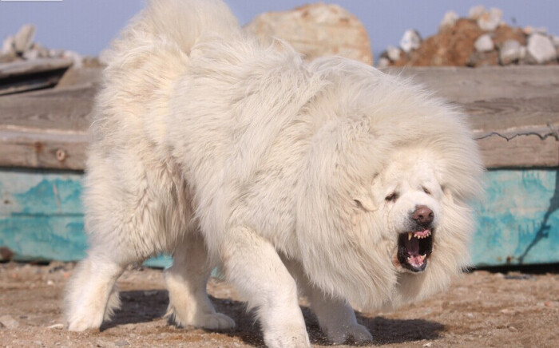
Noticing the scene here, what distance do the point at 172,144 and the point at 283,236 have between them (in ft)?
3.04

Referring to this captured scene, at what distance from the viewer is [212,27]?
4.82 m

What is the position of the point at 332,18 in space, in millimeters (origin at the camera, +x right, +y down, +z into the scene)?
(634, -1853, 8961)

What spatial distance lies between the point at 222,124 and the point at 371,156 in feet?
2.97

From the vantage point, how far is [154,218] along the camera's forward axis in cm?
464

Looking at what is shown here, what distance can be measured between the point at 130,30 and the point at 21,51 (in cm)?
1484

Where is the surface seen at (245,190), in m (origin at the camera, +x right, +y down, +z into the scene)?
(-0.17, 0.08, 3.87)

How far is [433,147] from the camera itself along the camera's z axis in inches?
148

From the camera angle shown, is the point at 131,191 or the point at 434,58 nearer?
the point at 131,191

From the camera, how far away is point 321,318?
4559 mm

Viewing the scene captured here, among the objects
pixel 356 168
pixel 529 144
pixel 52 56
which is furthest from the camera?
pixel 52 56

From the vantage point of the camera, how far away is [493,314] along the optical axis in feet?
16.7

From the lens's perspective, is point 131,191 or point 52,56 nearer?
point 131,191

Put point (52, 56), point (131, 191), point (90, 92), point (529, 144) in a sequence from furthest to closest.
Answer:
point (52, 56), point (90, 92), point (529, 144), point (131, 191)

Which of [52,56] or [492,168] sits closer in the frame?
[492,168]

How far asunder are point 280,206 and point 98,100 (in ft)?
5.68

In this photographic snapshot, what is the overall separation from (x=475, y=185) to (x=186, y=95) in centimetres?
169

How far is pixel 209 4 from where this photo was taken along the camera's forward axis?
4898mm

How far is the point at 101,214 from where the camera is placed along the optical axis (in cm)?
473

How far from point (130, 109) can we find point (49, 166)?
271 centimetres

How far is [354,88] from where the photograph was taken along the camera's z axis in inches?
155

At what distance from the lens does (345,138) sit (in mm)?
3686

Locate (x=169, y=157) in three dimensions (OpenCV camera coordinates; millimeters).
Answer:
(-642, -96, 4395)
